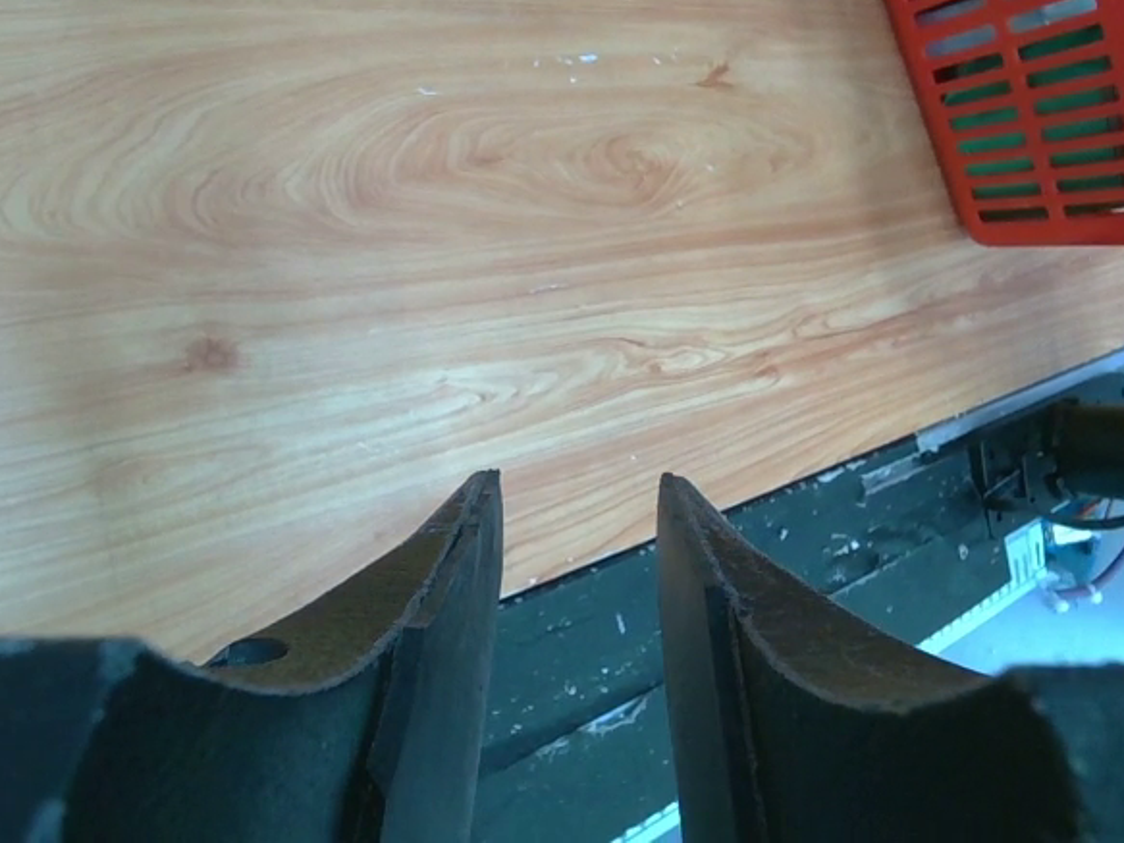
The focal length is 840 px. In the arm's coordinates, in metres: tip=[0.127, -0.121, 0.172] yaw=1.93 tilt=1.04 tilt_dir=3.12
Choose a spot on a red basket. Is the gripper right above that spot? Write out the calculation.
Red basket: pixel (1107, 33)
Going straight down, the gripper lands at: (315, 449)
Error right in the picture ~ 0.341 m
Error up in the picture ~ 0.201 m
Picture right, in the arm's axes = (cos(yaw), sin(yaw)) = (cos(1.93), sin(1.93)) = (-0.352, 0.936)
Picture up, in the arm's axes = (-sin(yaw), cos(yaw)) = (-0.936, -0.352)
Move = error right * picture right + error up * picture up = 0.341 * (-0.352, 0.936) + 0.201 * (-0.936, -0.352) = (-0.308, 0.248) m
Target = tip + move = (0.127, -0.121) + (-0.308, 0.248) = (-0.181, 0.127) m
Distance to move = sqrt((-0.308)**2 + 0.248**2) = 0.395 m
Lined up (within 0.02 m)? 0.395 >= 0.02, so no
